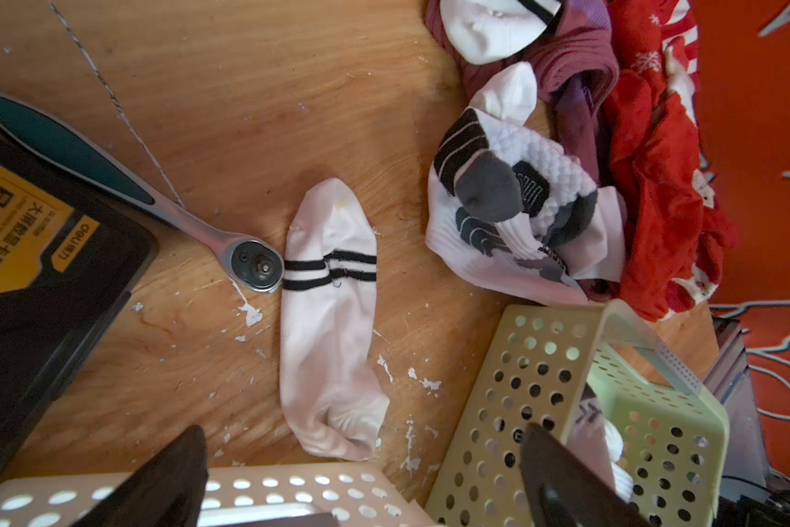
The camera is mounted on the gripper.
Side of the ratchet wrench with respect to the end effector: left or right?
Answer: Left
What's the approach-axis offset to the white basket at (x=31, y=507) from the fingertips?
Answer: 0.3 inches
How much approach distance remains between the fingertips and the ratchet wrench?
Answer: 3.7 inches
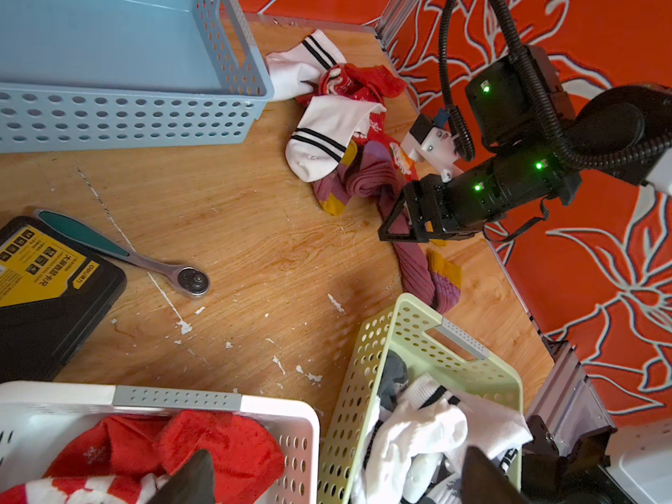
Side of the plain white sock at (x=499, y=430) with respect to the end effector: left or right?
Answer: Right
What's the approach-axis offset to the black case at (x=32, y=344) from the fingertips?
Answer: 5.0 inches
How much approach distance remains between the fingertips and the plain white sock at (x=499, y=430)?
Answer: 6.7 inches
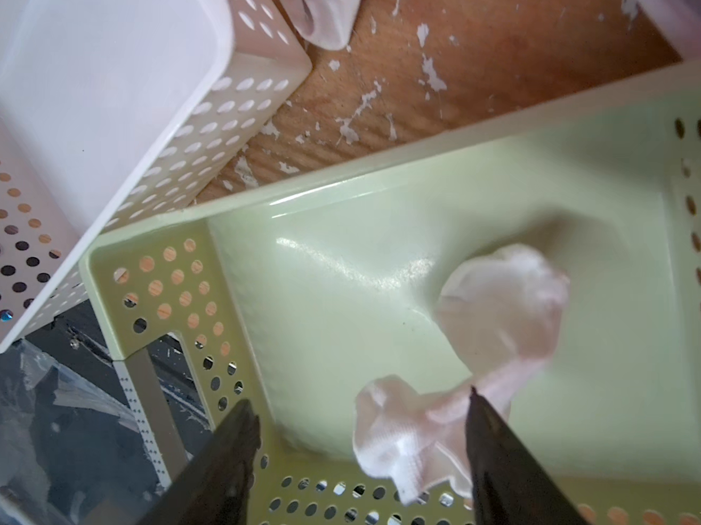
Side of the white basket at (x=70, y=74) with respect to the end effector: left or right?
Answer: Left
What's the approach-axis offset to the white basket from the fingertips?
Answer: 9.0 inches
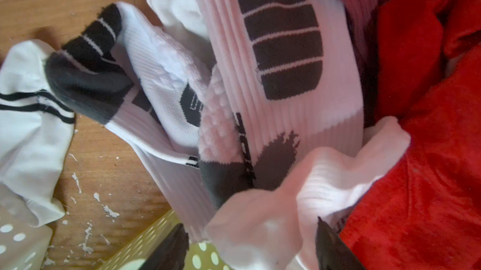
Side of the white basket at (x=15, y=243) with respect to the end effector: left or right?
Answer: Left
What's the approach-axis offset to the sock at (x=35, y=120) from the fingertips?
Answer: 4.5 inches
